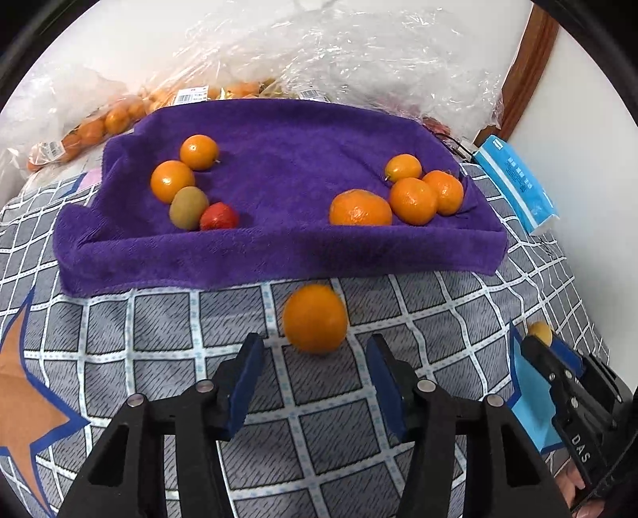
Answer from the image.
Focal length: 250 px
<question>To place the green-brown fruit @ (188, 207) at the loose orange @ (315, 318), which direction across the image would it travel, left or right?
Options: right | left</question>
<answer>right</answer>
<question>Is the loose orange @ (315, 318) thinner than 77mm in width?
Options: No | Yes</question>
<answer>Yes</answer>
